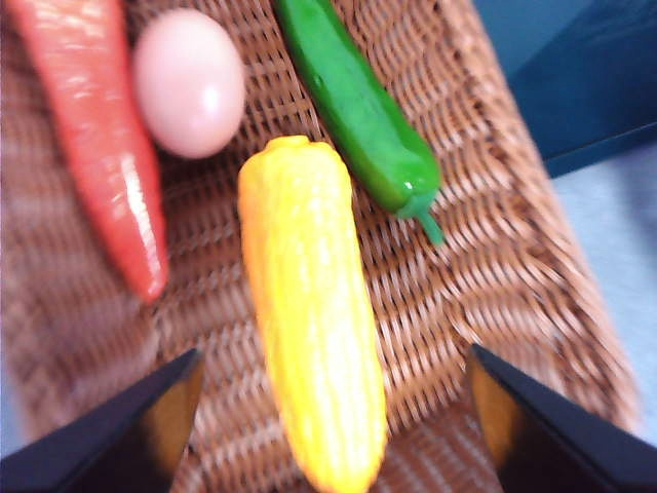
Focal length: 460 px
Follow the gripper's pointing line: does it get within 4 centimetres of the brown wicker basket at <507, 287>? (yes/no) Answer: No
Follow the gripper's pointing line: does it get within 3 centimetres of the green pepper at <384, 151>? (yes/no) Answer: No
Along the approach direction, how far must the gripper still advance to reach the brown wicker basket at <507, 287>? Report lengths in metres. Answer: Roughly 0.072 metres
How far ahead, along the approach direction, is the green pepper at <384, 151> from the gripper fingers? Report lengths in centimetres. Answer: Roughly 8.7 centimetres
